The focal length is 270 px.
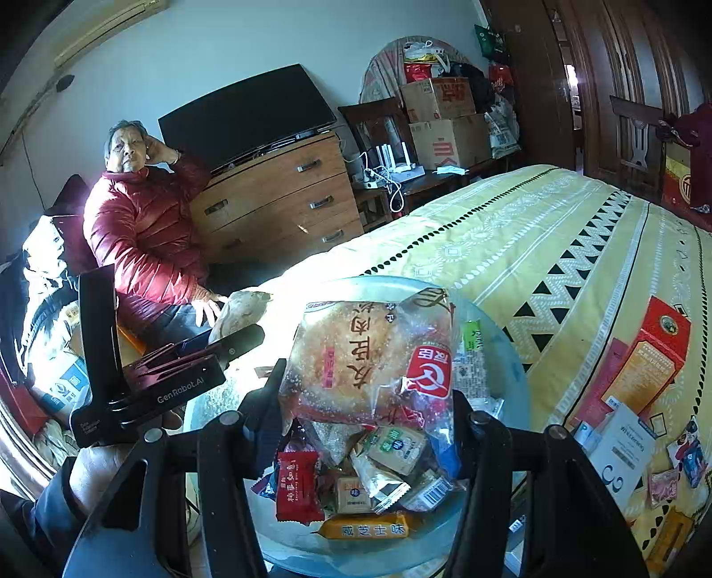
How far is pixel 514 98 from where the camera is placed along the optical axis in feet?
5.458

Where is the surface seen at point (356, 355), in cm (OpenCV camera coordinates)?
(0.1, 2.4, 10.9)

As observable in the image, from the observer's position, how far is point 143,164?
60.6 cm

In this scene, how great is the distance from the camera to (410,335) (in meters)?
0.109

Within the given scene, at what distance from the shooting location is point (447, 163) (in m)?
1.380

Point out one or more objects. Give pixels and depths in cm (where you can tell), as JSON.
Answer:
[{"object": "red jacket", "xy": [137, 231], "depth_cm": 59.1}, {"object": "wooden dresser", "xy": [276, 195], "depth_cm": 106.0}, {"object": "red logo", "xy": [429, 372], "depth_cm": 9.7}, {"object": "orange-red box", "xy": [645, 360]}, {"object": "yellow patterned bedspread", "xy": [556, 235], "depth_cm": 51.8}, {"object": "white card", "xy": [623, 449]}]

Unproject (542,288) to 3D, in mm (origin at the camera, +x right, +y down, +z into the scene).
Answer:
(346, -13, 419)

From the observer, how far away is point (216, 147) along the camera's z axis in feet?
3.294

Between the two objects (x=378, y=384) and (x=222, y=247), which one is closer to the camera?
(x=378, y=384)

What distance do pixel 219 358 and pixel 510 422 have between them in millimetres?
221

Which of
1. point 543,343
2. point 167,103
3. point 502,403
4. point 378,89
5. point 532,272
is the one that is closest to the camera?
point 502,403

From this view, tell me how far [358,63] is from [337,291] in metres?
1.667

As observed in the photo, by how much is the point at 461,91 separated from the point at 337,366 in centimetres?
182.5

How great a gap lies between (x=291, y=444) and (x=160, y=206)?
0.786 m

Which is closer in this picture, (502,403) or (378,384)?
(378,384)

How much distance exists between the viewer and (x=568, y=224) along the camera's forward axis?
21.28 inches

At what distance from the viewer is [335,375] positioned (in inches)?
4.18

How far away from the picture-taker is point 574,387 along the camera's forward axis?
270 mm
